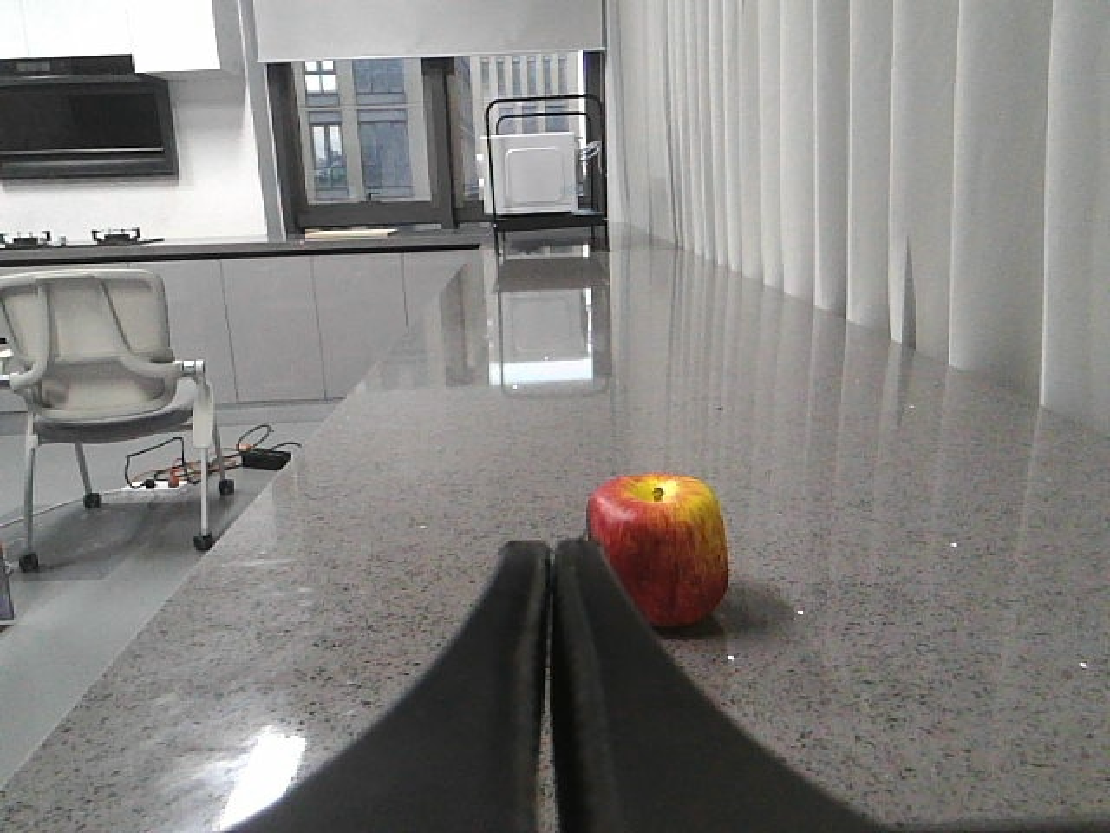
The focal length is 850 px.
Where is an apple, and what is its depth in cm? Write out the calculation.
Pixel: (656, 524)
Endpoints: (652, 472), (665, 625)
Apparent size = sqrt((665 - 652)**2 + (625 - 472)**2) = 154 px
Physical size ~ 7.5 cm
Distance = focal length * physical size / apparent size = 850 * 7.5 / 154 = 41.4 cm
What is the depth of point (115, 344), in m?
2.506
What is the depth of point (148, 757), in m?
0.335
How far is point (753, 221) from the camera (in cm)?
178.6
